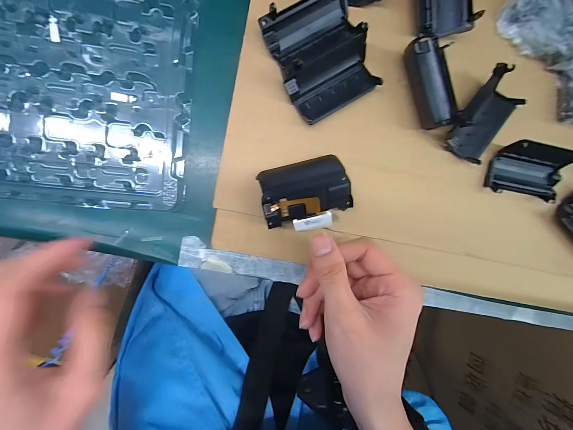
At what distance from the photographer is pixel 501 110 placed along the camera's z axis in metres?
0.247

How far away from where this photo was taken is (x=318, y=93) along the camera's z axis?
22.4 cm

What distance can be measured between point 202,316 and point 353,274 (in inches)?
8.43

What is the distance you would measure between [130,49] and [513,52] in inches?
13.15

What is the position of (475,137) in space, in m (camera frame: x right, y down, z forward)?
(0.169, -0.069, 0.248)

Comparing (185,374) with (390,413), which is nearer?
(390,413)

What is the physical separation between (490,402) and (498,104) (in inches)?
14.74

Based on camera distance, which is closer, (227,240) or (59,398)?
(59,398)

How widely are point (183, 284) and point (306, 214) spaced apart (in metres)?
0.222

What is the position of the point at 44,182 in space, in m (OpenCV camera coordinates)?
(-0.189, -0.025, 0.205)

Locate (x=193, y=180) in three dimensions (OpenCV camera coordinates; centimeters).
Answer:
(-7.9, -2.9, 22.6)

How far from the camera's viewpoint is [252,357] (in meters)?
0.323

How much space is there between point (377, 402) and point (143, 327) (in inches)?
10.83

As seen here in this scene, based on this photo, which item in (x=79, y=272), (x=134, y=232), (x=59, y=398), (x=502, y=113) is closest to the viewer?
(x=59, y=398)

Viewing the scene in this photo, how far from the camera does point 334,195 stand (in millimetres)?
215

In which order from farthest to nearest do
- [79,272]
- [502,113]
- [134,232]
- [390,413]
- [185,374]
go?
[79,272] > [185,374] > [502,113] > [134,232] > [390,413]

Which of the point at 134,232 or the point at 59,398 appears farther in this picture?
the point at 134,232

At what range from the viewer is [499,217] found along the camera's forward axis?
10.77 inches

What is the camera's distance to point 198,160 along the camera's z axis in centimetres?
22.6

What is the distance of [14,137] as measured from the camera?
20.1cm

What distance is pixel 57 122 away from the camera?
0.205 meters

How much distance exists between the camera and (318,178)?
20.6cm

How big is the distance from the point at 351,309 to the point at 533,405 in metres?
0.318
